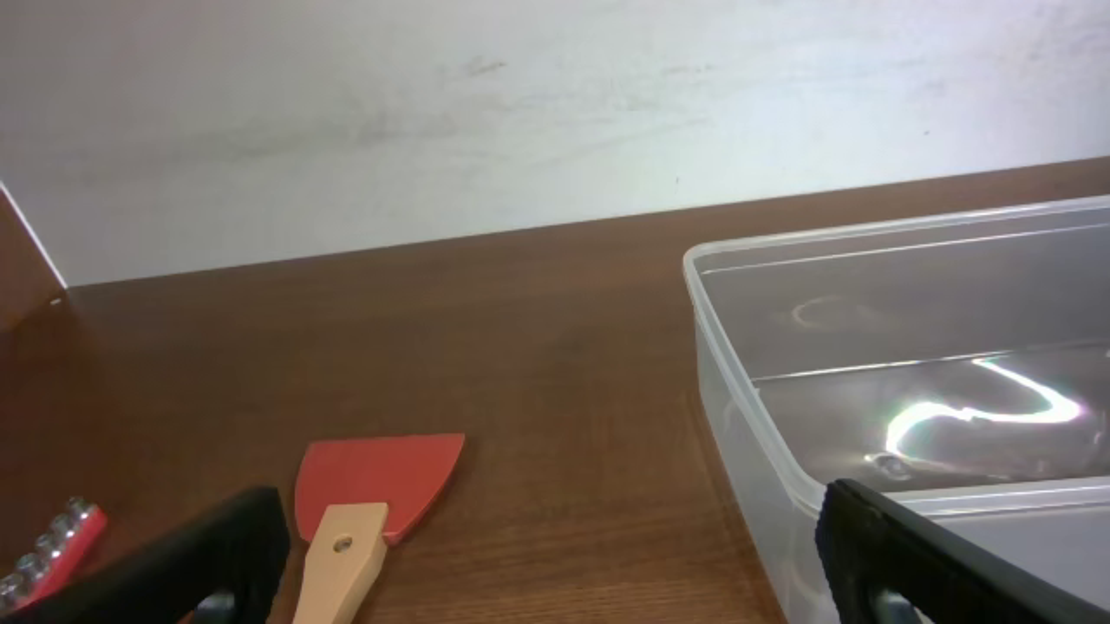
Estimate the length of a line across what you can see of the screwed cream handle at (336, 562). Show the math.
Real span: about 3.6 cm
Endpoints: (306, 556), (379, 571)
Span in the image = sqrt((379 - 306)^2 + (571 - 556)^2) = 75 px
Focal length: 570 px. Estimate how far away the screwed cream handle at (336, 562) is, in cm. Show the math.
Depth = focal length * real span / span in the image = 570 * 3.6 / 75 = 27.4 cm
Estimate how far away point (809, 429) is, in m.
0.33
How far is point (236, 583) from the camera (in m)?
0.08
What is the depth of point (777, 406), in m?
0.35
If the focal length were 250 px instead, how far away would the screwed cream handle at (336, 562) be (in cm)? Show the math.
Depth = focal length * real span / span in the image = 250 * 3.6 / 75 = 12.0 cm
